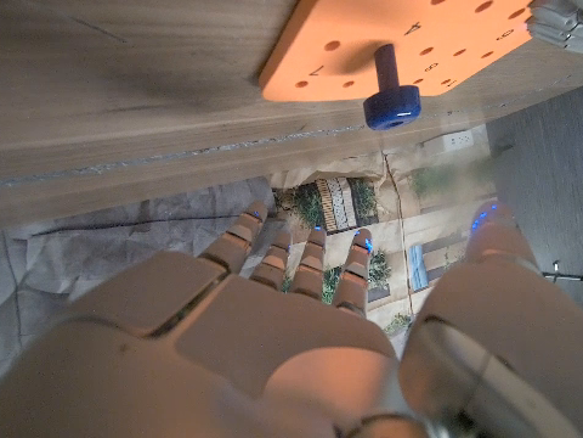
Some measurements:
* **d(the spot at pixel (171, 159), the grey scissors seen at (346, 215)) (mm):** Not visible.
